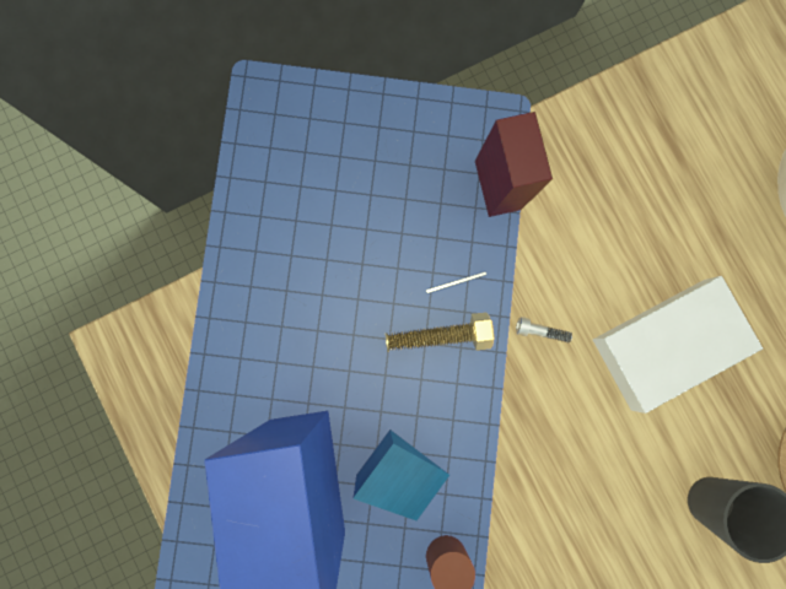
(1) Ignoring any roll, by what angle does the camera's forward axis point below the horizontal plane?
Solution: approximately 84°
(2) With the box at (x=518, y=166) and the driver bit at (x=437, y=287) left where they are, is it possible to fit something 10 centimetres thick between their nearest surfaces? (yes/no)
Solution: no
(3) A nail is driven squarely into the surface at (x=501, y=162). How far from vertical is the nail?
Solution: approximately 89°
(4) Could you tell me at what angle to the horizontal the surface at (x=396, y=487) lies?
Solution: approximately 54°
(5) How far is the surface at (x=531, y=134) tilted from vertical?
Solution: approximately 90°
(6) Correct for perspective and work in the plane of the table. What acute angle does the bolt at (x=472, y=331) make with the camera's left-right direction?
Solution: approximately 7°
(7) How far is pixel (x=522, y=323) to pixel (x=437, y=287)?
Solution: approximately 9 centimetres
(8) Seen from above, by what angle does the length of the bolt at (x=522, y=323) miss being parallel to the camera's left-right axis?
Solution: approximately 13°
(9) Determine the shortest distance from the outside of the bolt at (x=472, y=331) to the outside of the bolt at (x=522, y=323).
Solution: approximately 3 centimetres
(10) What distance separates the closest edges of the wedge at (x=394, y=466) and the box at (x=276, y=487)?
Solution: approximately 2 centimetres
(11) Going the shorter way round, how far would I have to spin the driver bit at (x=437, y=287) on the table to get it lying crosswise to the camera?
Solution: approximately 17°
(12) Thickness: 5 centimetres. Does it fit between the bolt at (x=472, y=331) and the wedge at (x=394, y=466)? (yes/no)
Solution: yes
